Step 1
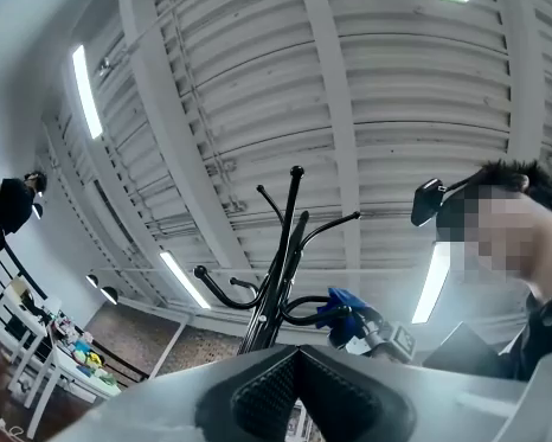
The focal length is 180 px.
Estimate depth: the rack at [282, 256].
Roughly 1.0 feet.

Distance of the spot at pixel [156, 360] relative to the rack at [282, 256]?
Roughly 15.0 feet.

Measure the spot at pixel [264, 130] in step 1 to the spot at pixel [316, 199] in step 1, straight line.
Roughly 2.8 feet.

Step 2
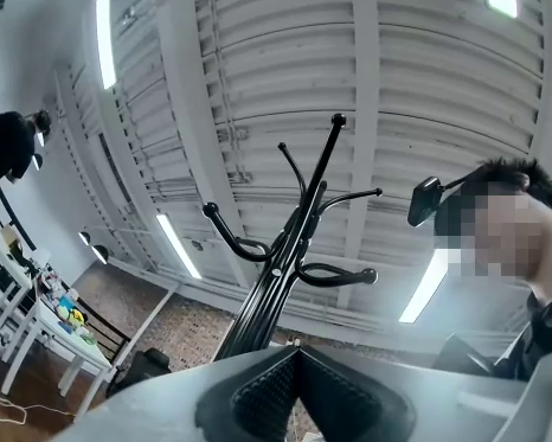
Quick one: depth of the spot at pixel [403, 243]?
Roughly 5.8 feet.

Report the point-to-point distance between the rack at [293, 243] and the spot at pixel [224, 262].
Roughly 10.4 feet.

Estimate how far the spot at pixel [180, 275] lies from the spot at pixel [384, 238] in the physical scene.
Roughly 13.4 feet.

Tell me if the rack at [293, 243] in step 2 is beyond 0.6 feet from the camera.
Yes.

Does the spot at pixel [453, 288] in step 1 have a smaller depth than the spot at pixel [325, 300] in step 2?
Yes.

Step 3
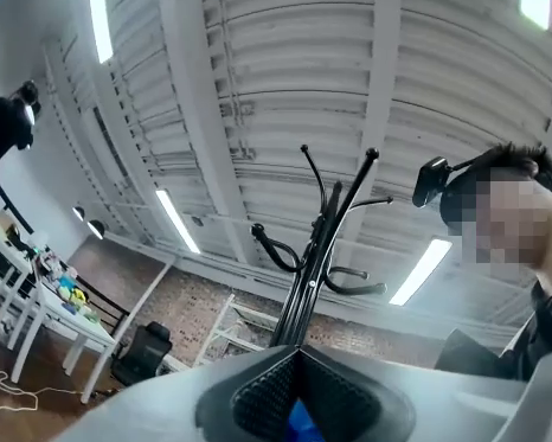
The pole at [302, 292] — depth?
Roughly 0.9 feet.

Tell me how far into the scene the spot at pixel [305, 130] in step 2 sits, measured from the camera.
Roughly 5.4 feet.

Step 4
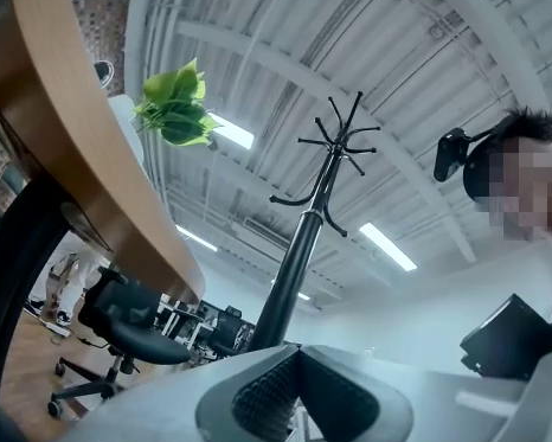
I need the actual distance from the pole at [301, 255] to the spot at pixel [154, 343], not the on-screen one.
Roughly 2.9 feet.

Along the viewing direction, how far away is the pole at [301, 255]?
Roughly 1.0 feet.

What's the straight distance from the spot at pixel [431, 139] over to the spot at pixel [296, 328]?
Roughly 18.2 feet.

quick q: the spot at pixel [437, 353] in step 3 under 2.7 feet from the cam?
No.

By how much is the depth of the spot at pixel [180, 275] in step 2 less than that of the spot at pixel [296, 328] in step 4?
3.5 feet.

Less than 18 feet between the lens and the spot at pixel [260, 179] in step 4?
Yes.

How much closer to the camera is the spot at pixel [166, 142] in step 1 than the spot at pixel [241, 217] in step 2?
2.8 feet.

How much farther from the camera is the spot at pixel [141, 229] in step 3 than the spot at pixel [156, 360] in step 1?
4.8 feet.

